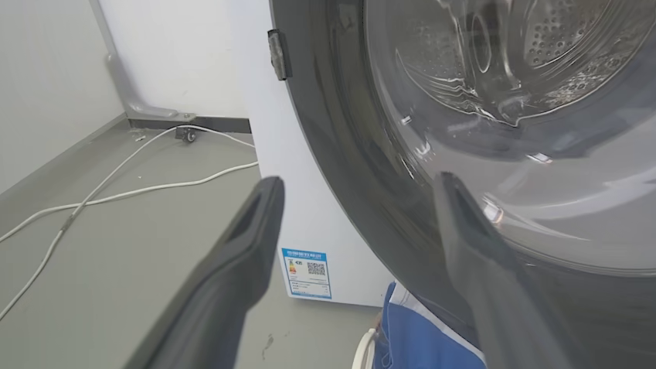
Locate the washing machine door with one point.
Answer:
[324, 146]

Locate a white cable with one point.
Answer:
(83, 204)

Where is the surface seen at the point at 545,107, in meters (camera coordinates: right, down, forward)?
(0.245, -0.087, 0.397)

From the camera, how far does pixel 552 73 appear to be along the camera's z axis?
0.379 metres

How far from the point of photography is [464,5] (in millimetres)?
359

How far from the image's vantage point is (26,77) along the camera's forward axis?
928mm

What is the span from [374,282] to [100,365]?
0.445m

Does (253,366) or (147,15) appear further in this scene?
(147,15)

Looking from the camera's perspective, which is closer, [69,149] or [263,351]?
[263,351]

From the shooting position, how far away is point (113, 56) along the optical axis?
1.134m

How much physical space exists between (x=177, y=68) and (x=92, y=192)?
1.313ft

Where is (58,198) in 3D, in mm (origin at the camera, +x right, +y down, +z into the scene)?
(-668, 33, 1019)

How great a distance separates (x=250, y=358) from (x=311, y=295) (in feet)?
0.415

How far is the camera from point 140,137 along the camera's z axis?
1246 mm

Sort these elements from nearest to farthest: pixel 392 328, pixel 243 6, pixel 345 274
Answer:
pixel 243 6
pixel 392 328
pixel 345 274

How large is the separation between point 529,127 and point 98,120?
1.138 m

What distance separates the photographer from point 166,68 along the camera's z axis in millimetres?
1137

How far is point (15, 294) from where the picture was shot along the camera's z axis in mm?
781

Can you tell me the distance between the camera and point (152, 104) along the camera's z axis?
1.225 metres
